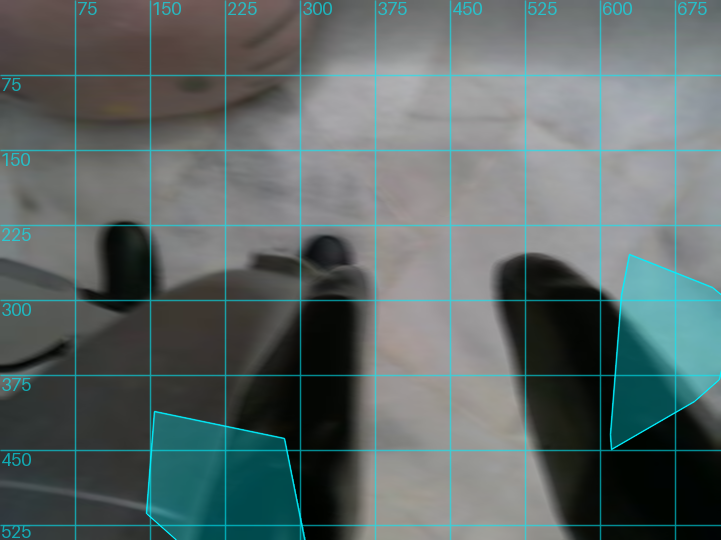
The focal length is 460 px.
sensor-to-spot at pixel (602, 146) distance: 0.608 m
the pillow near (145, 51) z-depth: 0.386 m
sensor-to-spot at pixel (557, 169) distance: 0.609 m
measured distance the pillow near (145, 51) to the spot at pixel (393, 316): 0.422 m
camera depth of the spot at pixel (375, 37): 0.582 m
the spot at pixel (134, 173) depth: 0.602 m
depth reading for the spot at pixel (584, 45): 0.590 m
